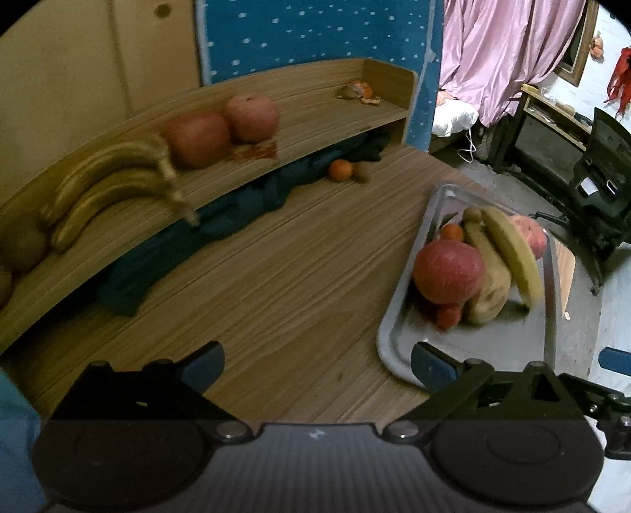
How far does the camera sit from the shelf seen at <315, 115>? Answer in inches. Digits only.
14.7
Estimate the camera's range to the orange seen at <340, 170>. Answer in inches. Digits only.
14.7
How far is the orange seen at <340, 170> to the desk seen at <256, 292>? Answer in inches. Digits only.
8.0
